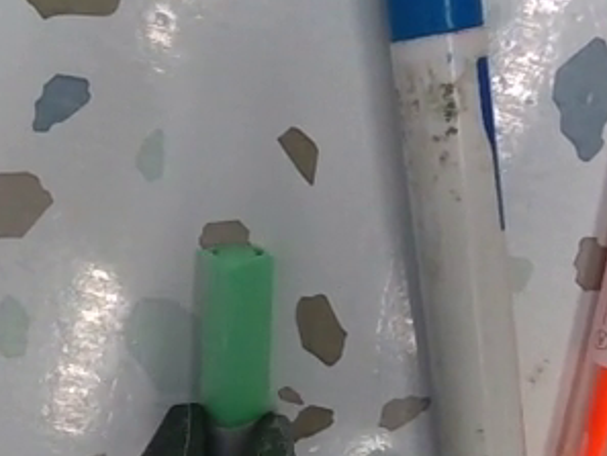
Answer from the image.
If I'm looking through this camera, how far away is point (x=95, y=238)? About 0.141 m.
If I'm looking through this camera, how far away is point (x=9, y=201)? About 0.139 m.
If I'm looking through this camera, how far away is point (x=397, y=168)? About 0.140 m.
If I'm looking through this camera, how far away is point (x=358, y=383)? About 0.149 m.
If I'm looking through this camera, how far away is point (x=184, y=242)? About 0.141 m.
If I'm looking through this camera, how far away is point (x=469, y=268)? About 0.130 m.
